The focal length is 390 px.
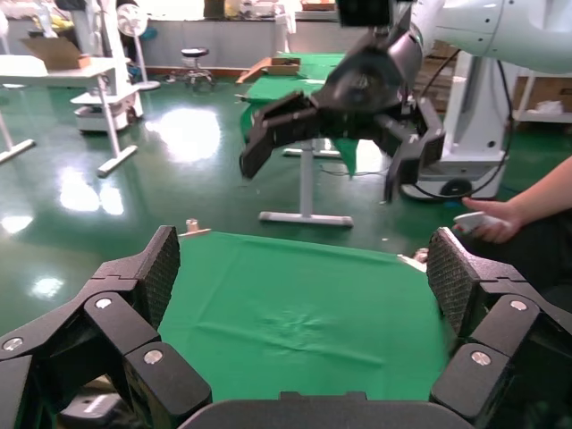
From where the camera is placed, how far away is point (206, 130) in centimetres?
367.2

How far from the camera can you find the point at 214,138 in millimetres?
3500

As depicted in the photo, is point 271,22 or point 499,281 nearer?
point 499,281

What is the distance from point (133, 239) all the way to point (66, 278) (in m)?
0.408

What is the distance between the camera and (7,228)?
229.1cm

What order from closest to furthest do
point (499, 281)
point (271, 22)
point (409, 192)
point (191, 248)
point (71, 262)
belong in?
point (499, 281)
point (191, 248)
point (71, 262)
point (409, 192)
point (271, 22)

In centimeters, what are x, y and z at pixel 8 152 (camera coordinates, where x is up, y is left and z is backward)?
(51.3, 228.8, -314.7)

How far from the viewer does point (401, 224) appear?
7.602ft

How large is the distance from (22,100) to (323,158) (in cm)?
363.5

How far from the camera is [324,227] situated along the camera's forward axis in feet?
7.478

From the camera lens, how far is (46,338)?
9.2 centimetres

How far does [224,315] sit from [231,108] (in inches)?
148.07

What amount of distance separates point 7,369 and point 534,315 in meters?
0.126

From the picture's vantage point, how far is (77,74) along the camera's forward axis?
244.4 cm

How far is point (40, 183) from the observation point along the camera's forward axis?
275.6 cm

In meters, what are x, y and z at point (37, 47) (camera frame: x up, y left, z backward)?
(1.052, 1.564, -2.416)

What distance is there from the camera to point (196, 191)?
267.9cm

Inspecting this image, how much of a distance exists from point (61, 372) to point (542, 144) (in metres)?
3.856

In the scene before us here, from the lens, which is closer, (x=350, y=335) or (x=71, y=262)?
(x=350, y=335)

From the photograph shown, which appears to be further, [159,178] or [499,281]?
[159,178]

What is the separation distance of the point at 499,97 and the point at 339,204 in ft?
3.521

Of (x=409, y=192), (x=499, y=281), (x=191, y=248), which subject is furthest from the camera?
(x=409, y=192)

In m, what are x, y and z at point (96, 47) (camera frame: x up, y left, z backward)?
(1.389, 1.574, -3.205)
